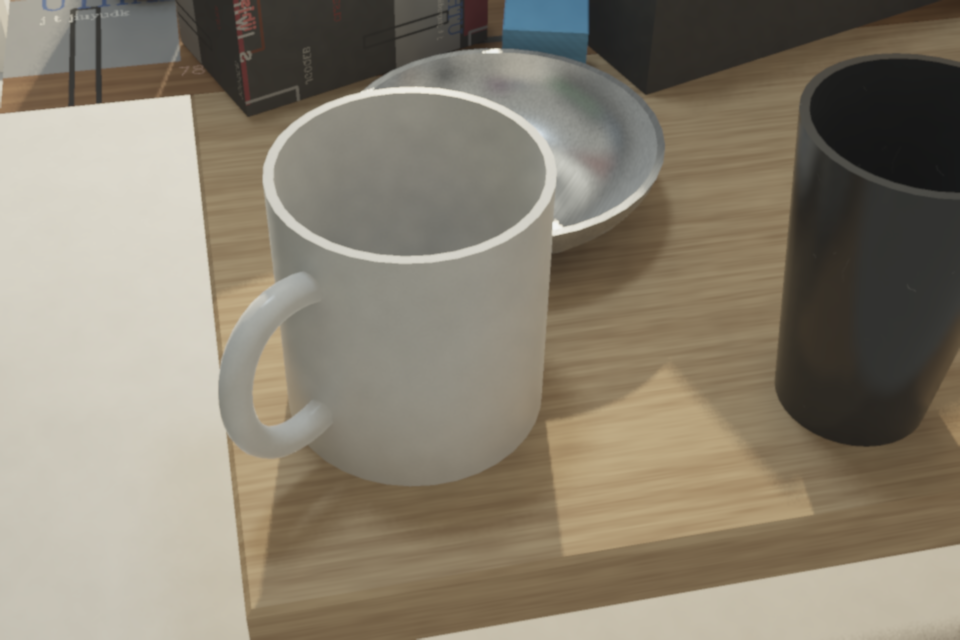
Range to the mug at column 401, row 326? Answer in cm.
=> 38.7cm.
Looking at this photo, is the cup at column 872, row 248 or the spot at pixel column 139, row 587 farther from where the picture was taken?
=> The spot at pixel column 139, row 587.
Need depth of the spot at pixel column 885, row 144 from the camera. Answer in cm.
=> 43.6cm.
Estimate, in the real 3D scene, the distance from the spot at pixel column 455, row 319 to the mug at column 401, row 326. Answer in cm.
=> 1.6cm.
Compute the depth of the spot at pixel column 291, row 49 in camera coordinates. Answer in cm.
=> 57.5cm.
